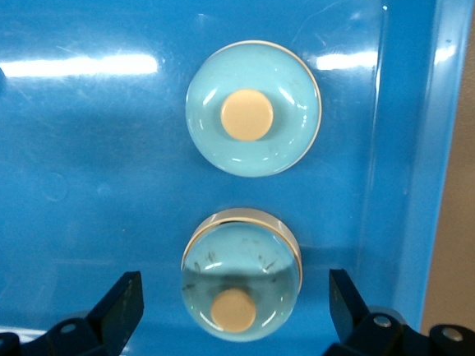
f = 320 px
forward reach from the fingertips to the blue tray at column 103, row 187 - 1.7 cm
hand-frame displacement to the cream button at column 246, row 115 - Right by 0.7 cm, up by 8.1 cm, back by 3.6 cm
fingers-to-blue tray at column 103, row 187 vertical offset, gripper frame - Up by 4.3 cm
the blue tray at column 103, row 187 sideways correction - Left by 7.4 cm
